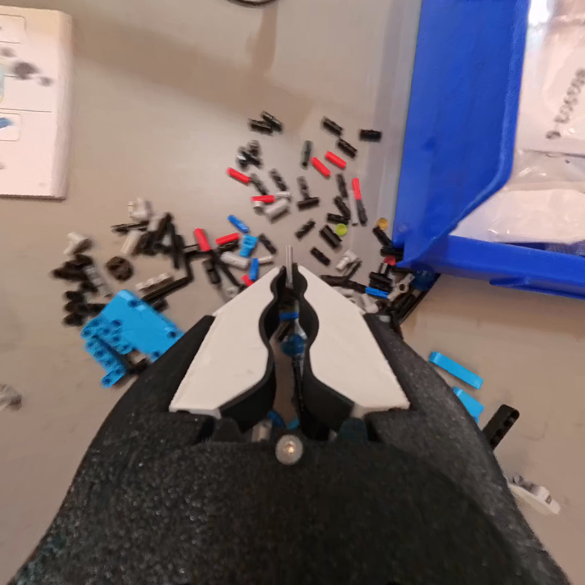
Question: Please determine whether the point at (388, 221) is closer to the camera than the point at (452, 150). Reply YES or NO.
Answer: NO

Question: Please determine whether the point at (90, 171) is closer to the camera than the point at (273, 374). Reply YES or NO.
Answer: NO

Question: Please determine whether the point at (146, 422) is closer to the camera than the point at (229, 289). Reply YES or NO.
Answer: YES

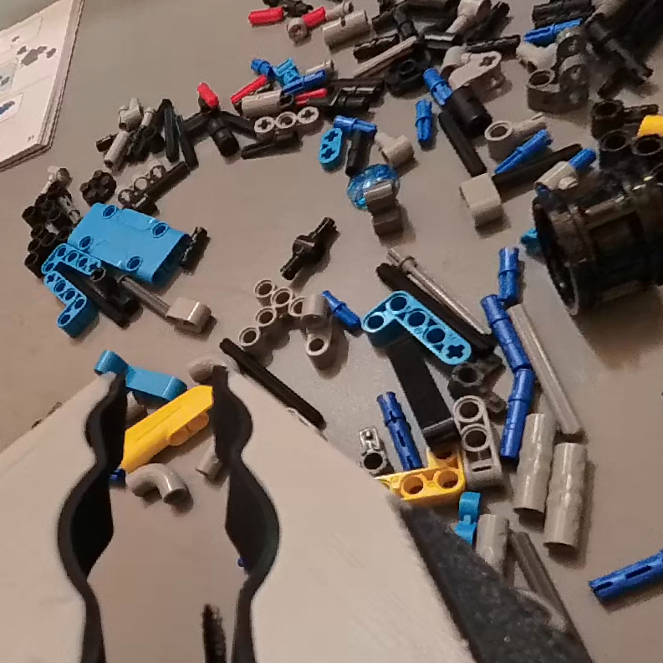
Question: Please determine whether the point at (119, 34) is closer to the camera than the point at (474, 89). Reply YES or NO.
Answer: NO

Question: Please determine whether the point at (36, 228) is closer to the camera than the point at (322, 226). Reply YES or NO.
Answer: NO

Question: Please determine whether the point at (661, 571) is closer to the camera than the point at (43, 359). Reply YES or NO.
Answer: YES

